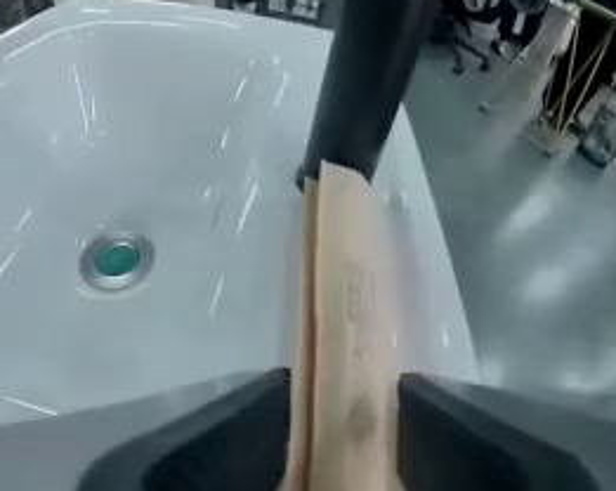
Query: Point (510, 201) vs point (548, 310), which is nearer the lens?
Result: point (548, 310)
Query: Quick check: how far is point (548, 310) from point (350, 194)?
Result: 39.3 in
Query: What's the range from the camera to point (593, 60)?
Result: 53.1 in
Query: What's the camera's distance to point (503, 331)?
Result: 32.5 in
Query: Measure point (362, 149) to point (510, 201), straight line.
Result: 48.5 in
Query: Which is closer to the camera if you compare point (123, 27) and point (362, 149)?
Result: point (362, 149)
